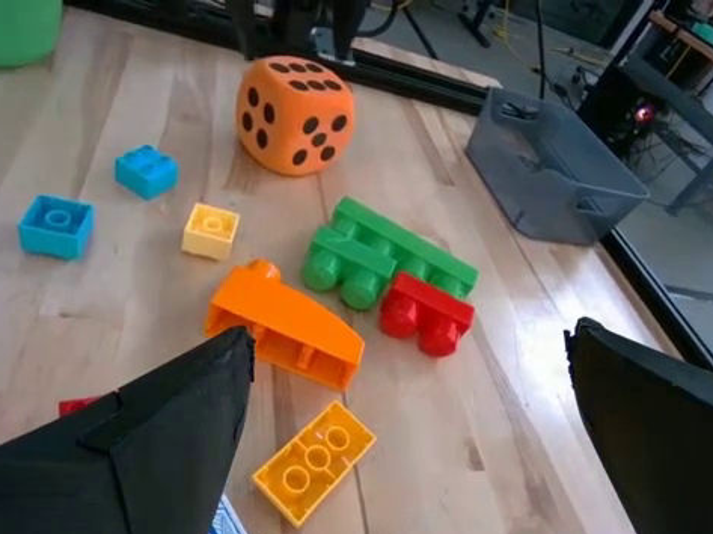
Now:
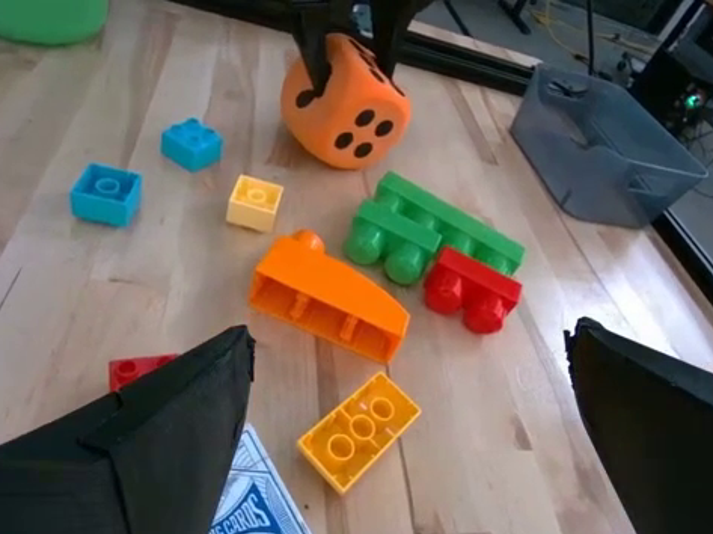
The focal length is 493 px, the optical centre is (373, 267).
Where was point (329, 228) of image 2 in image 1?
[285, 255]
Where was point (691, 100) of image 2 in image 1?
[640, 113]
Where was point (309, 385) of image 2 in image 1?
[266, 416]
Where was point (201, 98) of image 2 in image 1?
[156, 122]
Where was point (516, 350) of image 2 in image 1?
[470, 372]
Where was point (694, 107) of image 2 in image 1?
[643, 120]
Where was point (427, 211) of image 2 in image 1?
[383, 236]
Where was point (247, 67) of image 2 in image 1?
[204, 88]
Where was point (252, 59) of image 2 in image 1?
[209, 80]
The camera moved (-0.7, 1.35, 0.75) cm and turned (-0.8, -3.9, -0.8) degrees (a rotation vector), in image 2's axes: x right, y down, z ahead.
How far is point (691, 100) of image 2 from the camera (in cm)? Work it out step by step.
Match in image 1: (640, 113)
Lens distortion: small
Without the rotation = (640, 113) rotated by (0.8, 3.9, 0.8) degrees = (689, 103)
Shift in y = 103 - 100 = 3 px, too small to triangulate
Depth: about 316.0 cm
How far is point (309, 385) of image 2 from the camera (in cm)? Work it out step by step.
Match in image 1: (266, 416)
Lens distortion: small
Without the rotation = (266, 416) rotated by (0.8, 3.9, 0.8) degrees = (299, 405)
Shift in y = 405 - 385 = 20 px
Pixels from centre = 405 - 267 = 138 px
Depth = (focal length * move down - pixels from centre * move ahead) / shift = (493 * 1.35 - 138 * 0.75) / 20 = (665.55 - 103.5) / 20 = 562.05 / 20 = 28.1 cm
